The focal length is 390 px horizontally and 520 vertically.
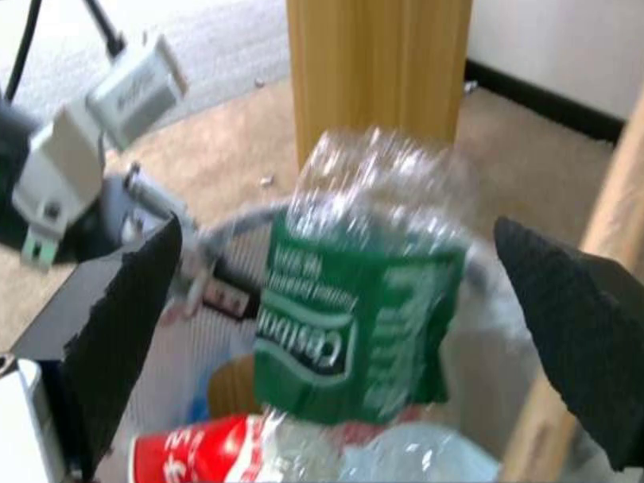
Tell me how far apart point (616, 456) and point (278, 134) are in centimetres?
93.3

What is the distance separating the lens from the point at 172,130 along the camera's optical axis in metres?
1.024

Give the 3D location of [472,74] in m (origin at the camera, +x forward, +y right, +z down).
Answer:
(1.104, 0.427, -0.357)

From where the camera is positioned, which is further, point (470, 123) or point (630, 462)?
point (470, 123)

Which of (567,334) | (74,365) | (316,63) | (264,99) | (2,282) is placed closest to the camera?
(74,365)

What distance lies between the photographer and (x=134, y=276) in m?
0.095

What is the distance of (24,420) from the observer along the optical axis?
61mm

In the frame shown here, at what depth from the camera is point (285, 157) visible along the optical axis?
89.7 cm

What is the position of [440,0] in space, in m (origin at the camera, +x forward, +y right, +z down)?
(0.694, 0.212, -0.326)

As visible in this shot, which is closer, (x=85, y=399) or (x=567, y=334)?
(x=85, y=399)

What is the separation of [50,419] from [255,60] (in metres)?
1.304

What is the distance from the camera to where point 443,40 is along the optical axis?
2.443 feet

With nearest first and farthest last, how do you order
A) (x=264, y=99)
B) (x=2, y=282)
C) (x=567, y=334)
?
(x=567, y=334)
(x=2, y=282)
(x=264, y=99)

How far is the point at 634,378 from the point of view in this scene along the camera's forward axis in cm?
7.8

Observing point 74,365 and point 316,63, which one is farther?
point 316,63

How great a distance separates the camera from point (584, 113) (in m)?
0.876

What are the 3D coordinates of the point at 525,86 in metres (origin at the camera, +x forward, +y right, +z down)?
(0.975, 0.509, -0.291)

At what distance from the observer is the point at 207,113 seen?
1065 mm

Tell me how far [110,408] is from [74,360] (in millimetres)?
16

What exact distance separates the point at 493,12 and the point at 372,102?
524mm

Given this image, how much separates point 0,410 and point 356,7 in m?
0.623

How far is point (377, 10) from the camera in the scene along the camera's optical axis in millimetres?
625

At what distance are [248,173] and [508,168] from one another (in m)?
0.554
